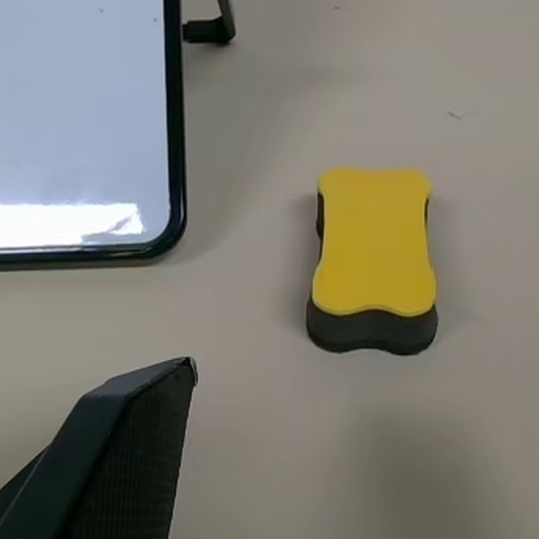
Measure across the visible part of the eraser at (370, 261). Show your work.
True size ≈ 3.3 cm
Edge pixels: (318, 261), (431, 261)
Apparent size = 431 - 318 = 113 px
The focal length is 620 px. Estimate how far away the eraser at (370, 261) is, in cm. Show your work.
Distance = focal length * true size / apparent size = 620 * 3.3 / 113 = 18.1 cm
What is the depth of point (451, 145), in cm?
24.5
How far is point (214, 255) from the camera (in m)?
0.202
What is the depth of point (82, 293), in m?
0.191
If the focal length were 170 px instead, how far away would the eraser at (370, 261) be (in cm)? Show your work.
Distance = focal length * true size / apparent size = 170 * 3.3 / 113 = 5.0 cm
